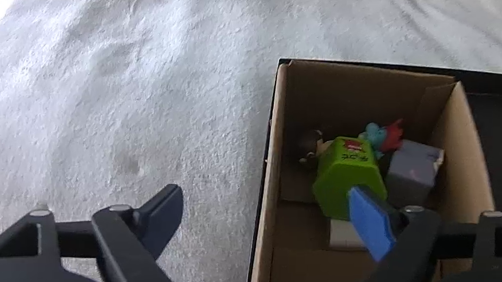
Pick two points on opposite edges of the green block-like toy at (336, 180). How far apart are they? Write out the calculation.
Physical span: about 5.0 cm
Edges: (312, 188), (377, 167)
Span in the image = sqrt((377 - 312)^2 + (188 - 167)^2) = 68 px
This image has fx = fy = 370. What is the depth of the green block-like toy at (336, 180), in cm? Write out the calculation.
Distance = focal length * physical span / span in the image = 370 * 5.0 / 68 = 27.2 cm
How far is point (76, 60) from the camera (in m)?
0.476
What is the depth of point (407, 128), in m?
0.316
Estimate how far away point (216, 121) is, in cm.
37.9
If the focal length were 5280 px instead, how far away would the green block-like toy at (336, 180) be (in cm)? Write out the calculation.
Distance = focal length * physical span / span in the image = 5280 * 5.0 / 68 = 388.2 cm
